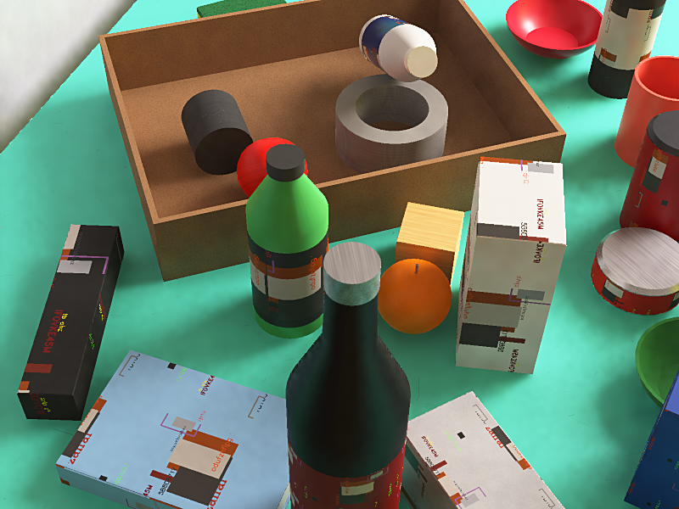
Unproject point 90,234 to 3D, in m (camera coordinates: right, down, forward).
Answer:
(-0.227, -0.018, 0.890)

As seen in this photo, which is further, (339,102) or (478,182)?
(339,102)

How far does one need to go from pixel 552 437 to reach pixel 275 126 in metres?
0.46

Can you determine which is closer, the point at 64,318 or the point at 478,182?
the point at 478,182

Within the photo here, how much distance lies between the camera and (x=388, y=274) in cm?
83.9

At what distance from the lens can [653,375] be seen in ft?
2.70

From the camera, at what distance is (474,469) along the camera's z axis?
0.68 m

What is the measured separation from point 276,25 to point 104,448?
1.796 ft

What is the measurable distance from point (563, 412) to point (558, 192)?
0.19 m

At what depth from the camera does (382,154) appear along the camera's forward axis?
0.97 metres

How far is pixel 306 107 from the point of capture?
1.08 m

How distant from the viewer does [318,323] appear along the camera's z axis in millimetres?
860

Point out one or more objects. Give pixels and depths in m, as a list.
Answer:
- can (637,271): 0.870 m

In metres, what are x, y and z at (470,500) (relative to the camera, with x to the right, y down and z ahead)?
(0.089, 0.167, 0.662)

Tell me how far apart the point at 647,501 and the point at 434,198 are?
34.5 centimetres

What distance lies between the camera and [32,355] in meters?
0.80

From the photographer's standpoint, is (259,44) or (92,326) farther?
(259,44)

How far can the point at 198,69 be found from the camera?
110.6 centimetres
